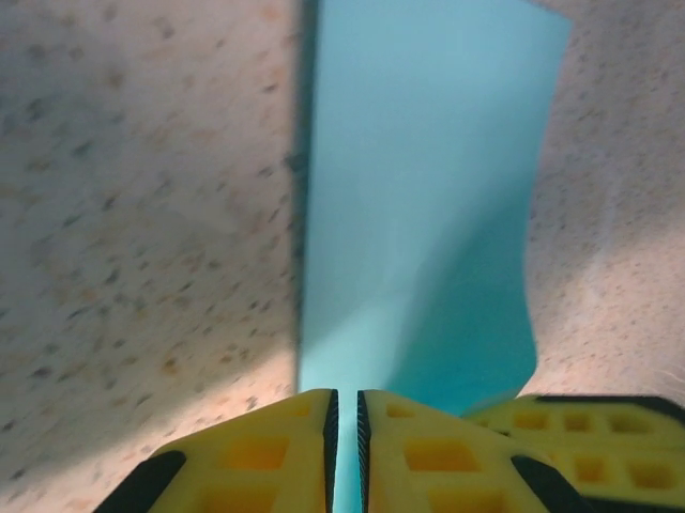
Depth-wise, which is further back, the spot at pixel (657, 140) or the spot at pixel (234, 412)?
The spot at pixel (657, 140)
In this picture, how far from the camera is the spot at pixel (553, 140)?
About 0.149m
please estimate depth for the spot at pixel (639, 67)
About 0.170m
Camera distance of the spot at pixel (622, 27)?
About 0.154m
Along the viewing direction, how far away is the spot at pixel (621, 157)?
About 0.183m
Along the viewing direction, how far away is the spot at pixel (408, 346)?
About 0.134m
